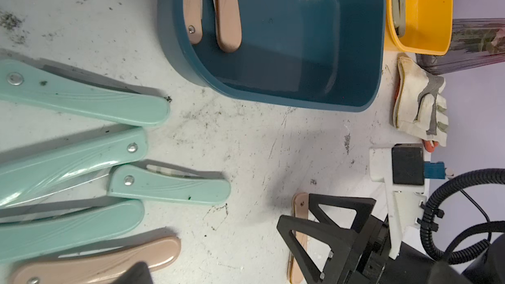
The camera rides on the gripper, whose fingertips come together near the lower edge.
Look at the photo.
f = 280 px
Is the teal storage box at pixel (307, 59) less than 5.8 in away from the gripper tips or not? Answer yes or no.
No
